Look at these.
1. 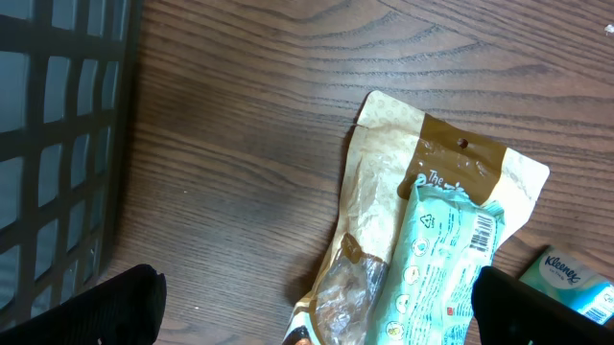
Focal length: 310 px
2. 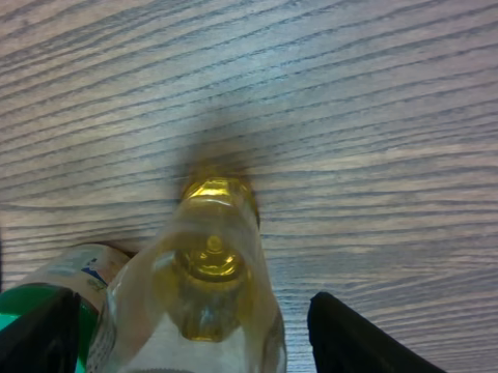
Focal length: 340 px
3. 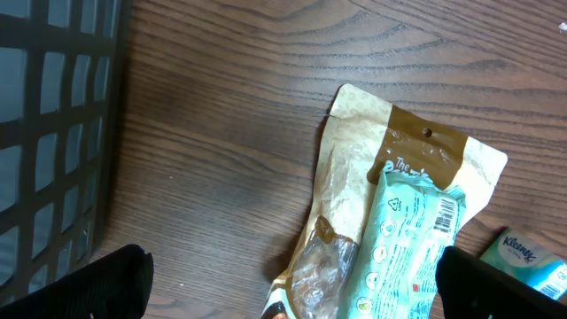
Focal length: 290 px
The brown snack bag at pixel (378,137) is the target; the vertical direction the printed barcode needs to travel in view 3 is up.
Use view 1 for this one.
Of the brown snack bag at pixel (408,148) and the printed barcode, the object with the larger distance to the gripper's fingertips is the printed barcode.
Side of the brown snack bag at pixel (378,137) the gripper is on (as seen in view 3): left
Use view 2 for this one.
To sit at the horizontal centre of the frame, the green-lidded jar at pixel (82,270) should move right.
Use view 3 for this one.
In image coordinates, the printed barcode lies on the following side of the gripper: right.
